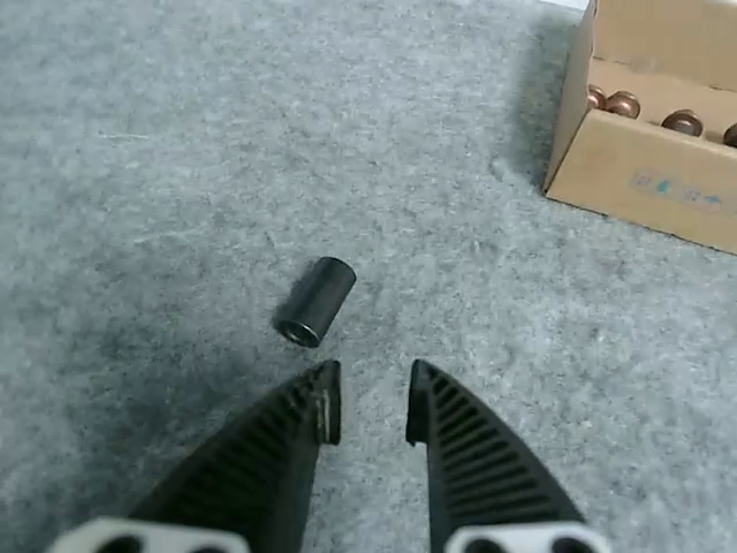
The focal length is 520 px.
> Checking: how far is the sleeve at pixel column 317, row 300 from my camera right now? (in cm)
19.7
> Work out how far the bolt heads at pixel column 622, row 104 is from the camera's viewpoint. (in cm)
28.9
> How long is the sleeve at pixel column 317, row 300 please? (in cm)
3.8
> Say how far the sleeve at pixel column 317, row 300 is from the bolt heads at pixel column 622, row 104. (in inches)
8.3
